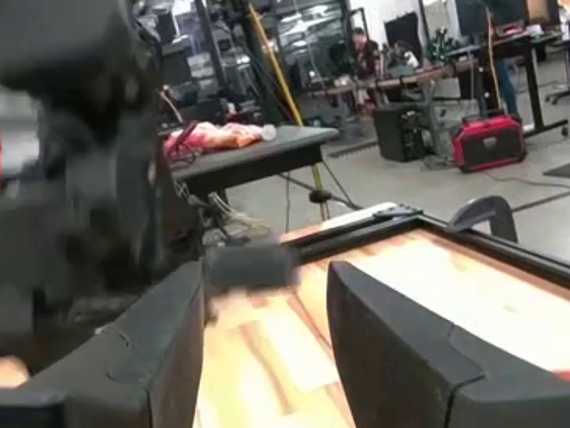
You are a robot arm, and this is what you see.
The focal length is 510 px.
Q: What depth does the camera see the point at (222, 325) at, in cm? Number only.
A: 62.7
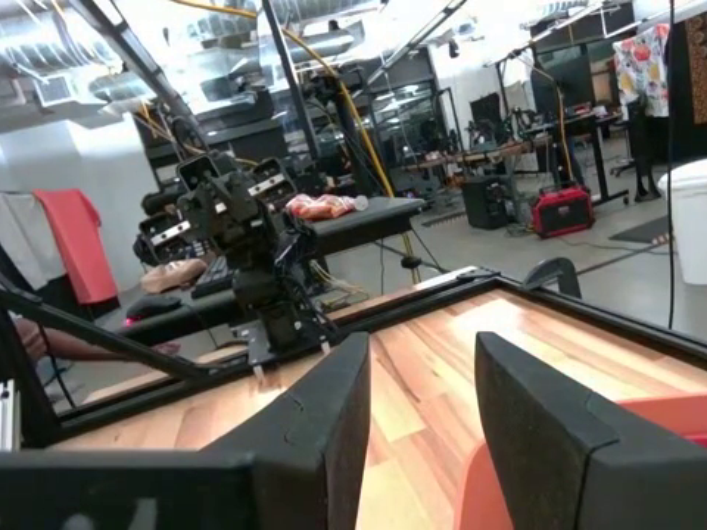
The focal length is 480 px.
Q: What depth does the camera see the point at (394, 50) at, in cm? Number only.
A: 496.4
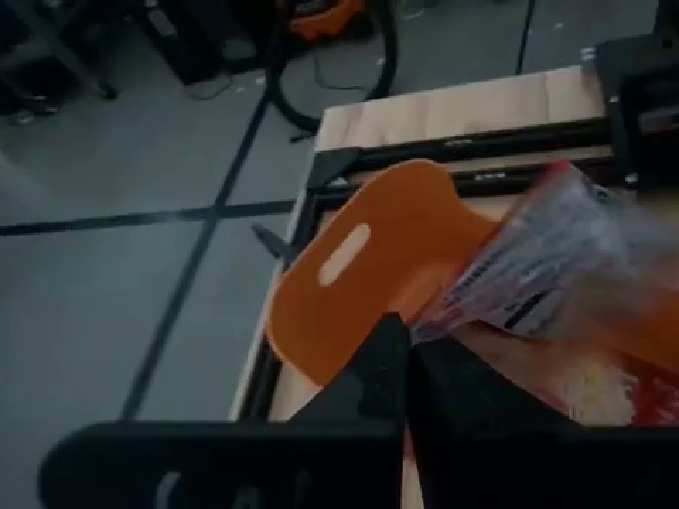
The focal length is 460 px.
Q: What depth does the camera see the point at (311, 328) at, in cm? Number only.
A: 33.1
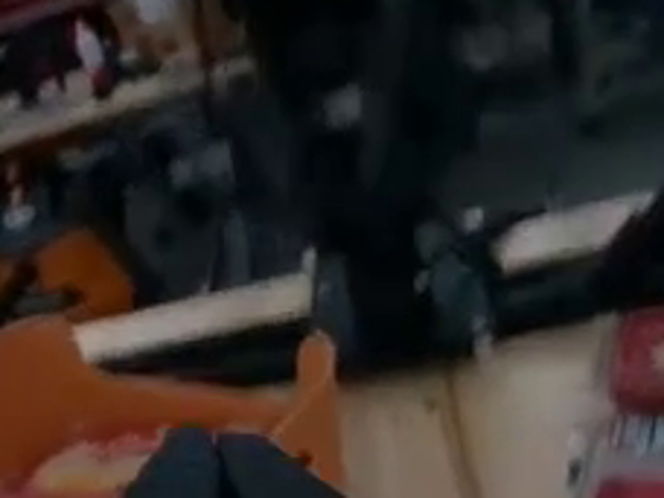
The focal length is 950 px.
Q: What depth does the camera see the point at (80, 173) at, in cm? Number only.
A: 283.2
